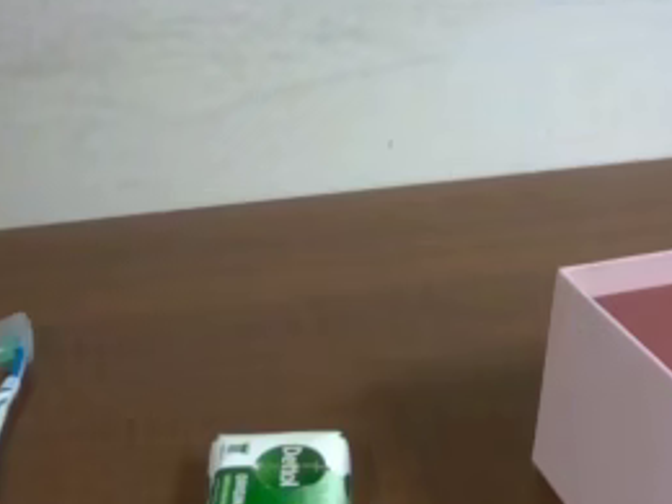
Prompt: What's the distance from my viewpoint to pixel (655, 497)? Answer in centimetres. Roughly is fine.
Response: 28

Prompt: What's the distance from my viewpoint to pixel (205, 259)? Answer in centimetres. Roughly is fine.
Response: 55

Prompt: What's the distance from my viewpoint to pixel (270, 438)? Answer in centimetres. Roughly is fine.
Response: 34

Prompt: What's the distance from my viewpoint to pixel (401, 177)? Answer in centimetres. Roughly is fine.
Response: 64

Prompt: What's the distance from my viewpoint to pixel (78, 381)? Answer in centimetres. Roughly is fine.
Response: 42

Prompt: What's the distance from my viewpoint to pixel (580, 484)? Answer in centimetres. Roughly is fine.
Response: 33

